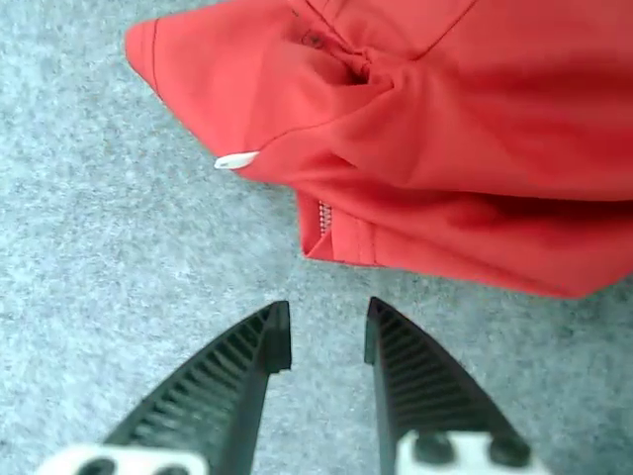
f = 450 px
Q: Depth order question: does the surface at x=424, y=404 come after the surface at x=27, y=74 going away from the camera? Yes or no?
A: No
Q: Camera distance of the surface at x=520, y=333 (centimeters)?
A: 21.8
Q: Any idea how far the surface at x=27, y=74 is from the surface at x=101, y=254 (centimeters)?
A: 10.2
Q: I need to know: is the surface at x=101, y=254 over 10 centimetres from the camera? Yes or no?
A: Yes
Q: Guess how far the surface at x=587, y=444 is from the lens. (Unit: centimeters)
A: 22.1
